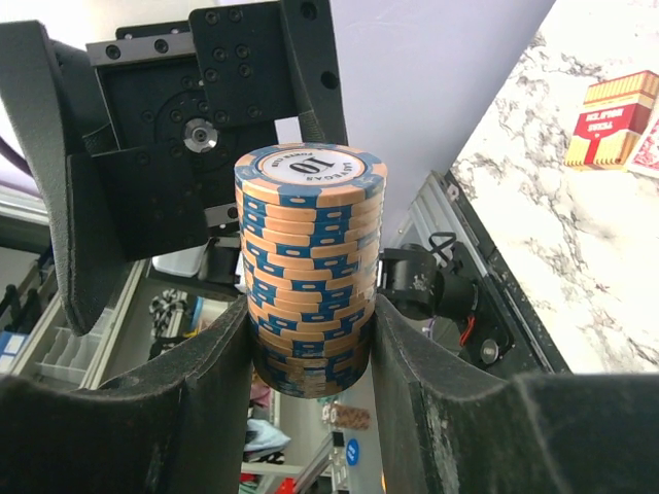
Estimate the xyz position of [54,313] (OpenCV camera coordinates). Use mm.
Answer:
(-1519, 346, 2174)

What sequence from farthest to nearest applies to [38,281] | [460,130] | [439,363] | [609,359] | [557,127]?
[38,281], [460,130], [557,127], [609,359], [439,363]

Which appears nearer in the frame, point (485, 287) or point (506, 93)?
point (485, 287)

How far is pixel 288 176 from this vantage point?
0.098 metres

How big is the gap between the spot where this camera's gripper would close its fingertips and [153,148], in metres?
0.100

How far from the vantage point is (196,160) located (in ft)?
0.620

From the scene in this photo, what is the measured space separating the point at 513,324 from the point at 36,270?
9.120 feet

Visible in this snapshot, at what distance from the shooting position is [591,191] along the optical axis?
0.428 m

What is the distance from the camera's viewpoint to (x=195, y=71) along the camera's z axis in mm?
184

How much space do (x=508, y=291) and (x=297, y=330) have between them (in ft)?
1.533

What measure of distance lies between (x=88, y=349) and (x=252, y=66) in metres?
2.395

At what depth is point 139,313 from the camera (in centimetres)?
237.0

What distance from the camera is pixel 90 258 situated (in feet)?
0.435

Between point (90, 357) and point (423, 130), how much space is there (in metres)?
2.145

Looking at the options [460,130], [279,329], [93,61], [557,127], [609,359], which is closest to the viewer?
[279,329]

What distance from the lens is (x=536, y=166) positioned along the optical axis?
0.513m

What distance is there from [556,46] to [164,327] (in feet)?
7.232

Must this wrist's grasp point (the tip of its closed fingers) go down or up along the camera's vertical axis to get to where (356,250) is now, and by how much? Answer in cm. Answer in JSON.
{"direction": "up", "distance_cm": 1.9}

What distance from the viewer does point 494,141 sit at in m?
0.610

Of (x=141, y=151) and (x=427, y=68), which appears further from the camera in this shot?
(x=427, y=68)

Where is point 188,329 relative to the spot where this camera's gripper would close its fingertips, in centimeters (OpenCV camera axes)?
(-80.5, 43.1, 212.0)

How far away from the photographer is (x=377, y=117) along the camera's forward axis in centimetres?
69.0

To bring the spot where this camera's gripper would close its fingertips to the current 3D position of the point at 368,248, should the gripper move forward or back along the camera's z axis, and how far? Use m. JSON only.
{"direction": "back", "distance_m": 0.042}

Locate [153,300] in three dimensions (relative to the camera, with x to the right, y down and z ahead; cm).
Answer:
(-106.2, 29.7, 238.6)

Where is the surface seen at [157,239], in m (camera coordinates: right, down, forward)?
(-0.081, -0.005, 0.185)

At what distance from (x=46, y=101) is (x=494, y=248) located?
0.527m

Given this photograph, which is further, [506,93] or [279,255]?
[506,93]
